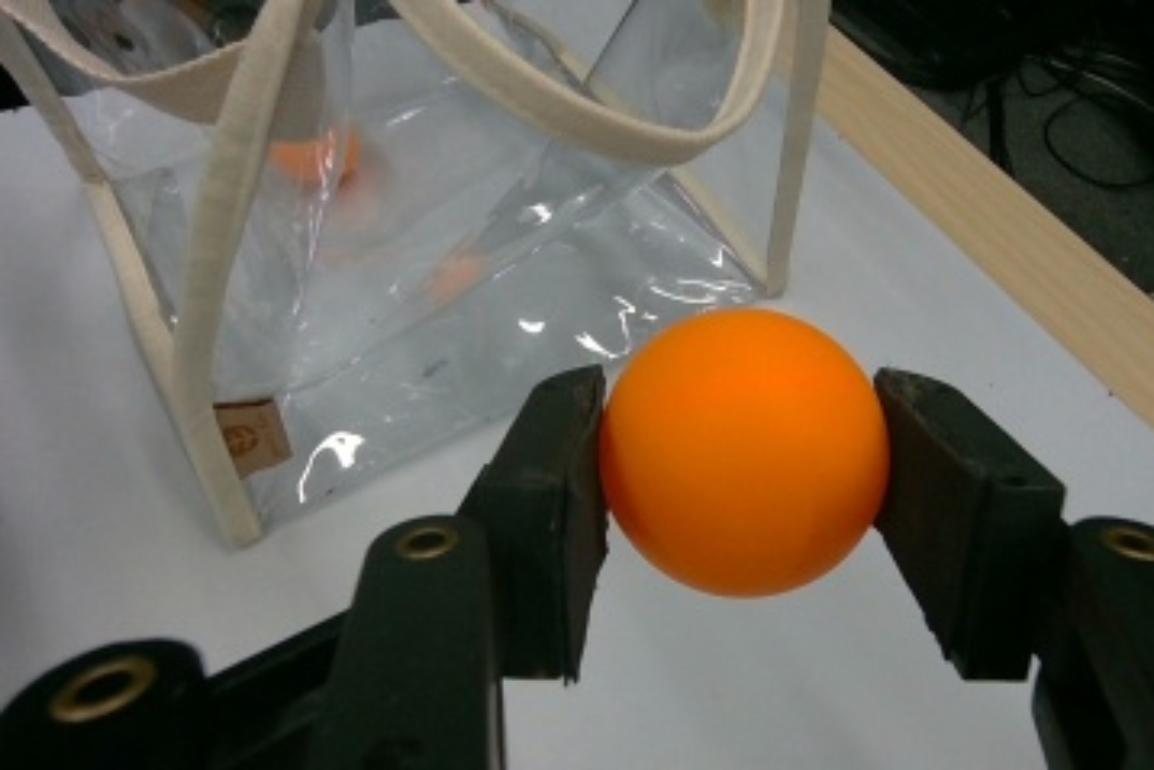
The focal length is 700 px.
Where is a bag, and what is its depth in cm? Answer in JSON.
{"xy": [420, 198], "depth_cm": 34.3}
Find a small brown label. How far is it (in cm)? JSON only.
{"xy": [249, 420], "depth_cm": 22.7}
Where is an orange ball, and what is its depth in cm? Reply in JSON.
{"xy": [765, 433], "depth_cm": 7.4}
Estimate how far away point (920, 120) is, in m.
0.454
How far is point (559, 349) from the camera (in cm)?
30.7
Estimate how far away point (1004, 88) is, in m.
1.526
